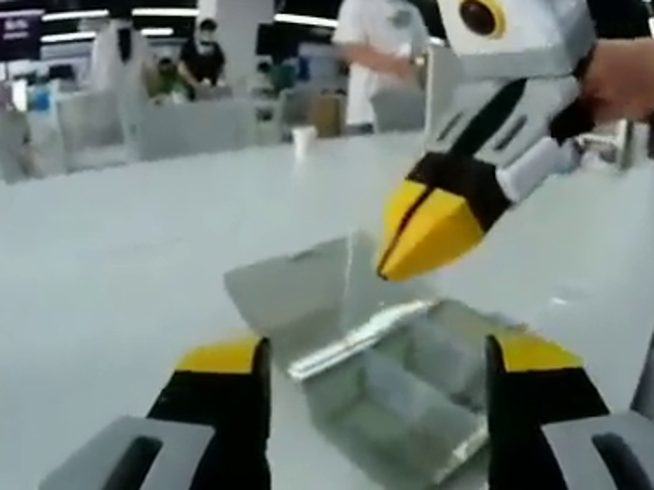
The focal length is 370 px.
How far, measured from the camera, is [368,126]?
1627mm

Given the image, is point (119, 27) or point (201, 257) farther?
point (119, 27)

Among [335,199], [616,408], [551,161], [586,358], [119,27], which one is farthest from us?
[119,27]

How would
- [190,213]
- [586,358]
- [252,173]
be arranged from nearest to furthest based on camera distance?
[586,358]
[190,213]
[252,173]

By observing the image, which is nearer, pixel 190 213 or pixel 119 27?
pixel 190 213

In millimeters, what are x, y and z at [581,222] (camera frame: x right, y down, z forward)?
(483, -25, 590)

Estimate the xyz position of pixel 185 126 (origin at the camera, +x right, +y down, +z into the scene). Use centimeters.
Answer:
(-47.2, -36.8, 111.2)

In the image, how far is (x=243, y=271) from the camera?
0.321 metres

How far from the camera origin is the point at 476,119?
179 millimetres

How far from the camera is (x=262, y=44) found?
349.4 centimetres

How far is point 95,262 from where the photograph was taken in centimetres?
46.2

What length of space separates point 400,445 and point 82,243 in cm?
53.7

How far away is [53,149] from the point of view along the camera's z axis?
1.616m

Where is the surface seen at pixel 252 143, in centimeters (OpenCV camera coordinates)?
(-26.8, -34.6, 125.3)

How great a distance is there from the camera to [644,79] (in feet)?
0.489

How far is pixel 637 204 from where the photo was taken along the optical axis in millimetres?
666

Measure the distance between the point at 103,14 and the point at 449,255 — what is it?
629.4 centimetres

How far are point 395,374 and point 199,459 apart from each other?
19.9cm

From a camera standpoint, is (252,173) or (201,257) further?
(252,173)

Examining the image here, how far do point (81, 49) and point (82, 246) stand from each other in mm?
5774

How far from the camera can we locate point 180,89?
2.871 meters

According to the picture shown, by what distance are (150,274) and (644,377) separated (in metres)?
0.572

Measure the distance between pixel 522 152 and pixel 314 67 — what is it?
5541 mm
